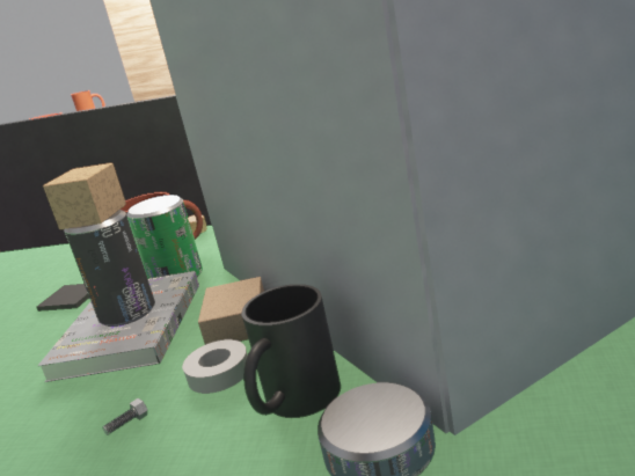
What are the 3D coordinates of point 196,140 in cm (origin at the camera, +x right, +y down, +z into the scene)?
(-14.9, -12.0, 75.4)

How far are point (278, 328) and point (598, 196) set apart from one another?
0.280 metres

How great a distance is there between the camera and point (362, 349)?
539 millimetres

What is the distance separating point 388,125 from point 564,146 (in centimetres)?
15.3

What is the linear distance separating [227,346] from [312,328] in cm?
15.0

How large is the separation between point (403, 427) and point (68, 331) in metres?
0.453

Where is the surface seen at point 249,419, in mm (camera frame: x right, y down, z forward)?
(-58, 157, 529)

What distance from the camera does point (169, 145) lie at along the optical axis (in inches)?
54.55

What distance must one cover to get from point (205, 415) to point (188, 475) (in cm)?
7.3

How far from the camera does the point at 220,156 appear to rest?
2.279ft

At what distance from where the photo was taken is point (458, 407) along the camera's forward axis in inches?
17.69

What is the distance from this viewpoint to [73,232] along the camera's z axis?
2.168 feet

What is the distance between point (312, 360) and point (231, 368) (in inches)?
4.30

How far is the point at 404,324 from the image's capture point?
1.493ft

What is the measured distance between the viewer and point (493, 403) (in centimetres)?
46.9

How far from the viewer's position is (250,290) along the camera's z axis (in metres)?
0.691

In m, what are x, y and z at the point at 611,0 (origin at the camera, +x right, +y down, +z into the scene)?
(0.218, -0.176, 0.432)

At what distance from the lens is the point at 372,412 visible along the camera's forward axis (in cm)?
44.8
